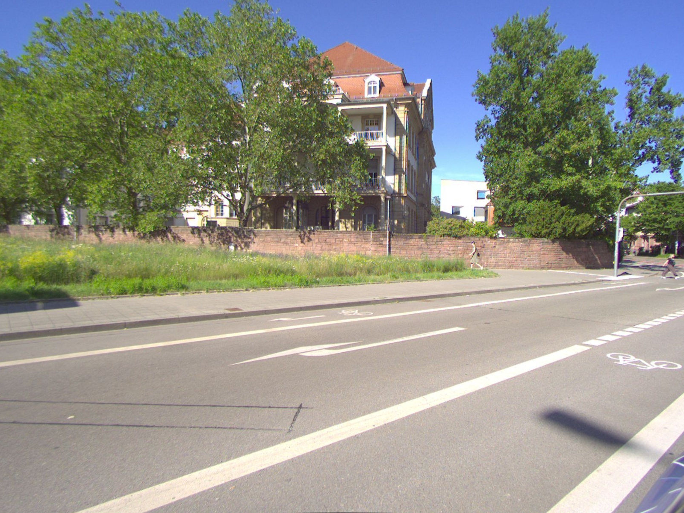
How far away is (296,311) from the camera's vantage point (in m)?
10.3

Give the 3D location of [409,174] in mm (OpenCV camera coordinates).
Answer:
(7286, -8538, 45686)

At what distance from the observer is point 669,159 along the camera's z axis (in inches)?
1154

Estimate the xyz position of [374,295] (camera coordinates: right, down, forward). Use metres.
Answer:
(0.97, 1.13, 12.74)

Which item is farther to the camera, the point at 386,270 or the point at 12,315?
the point at 386,270

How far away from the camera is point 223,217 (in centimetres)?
6854

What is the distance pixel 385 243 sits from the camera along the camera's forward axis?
3003cm

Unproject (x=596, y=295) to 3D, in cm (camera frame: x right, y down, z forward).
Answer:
(908, 132, 1508)

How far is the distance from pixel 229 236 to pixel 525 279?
71.3 feet

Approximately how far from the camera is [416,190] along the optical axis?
5168 cm

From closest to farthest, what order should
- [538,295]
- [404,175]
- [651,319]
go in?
[651,319], [538,295], [404,175]

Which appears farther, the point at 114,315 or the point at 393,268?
the point at 393,268

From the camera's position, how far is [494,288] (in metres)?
16.3

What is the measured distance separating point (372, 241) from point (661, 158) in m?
22.1

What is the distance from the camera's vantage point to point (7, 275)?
10600mm

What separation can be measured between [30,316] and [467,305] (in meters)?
10.2

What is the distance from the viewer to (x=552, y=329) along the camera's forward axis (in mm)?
8286

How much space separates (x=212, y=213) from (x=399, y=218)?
38155 millimetres

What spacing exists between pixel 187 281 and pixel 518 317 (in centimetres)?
919

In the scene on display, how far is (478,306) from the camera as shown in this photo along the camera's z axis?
1181 cm

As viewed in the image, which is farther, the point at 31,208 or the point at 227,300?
the point at 31,208

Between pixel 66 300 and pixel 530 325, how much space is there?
1028 cm

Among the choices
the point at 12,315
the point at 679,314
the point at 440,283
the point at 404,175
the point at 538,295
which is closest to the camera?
the point at 12,315
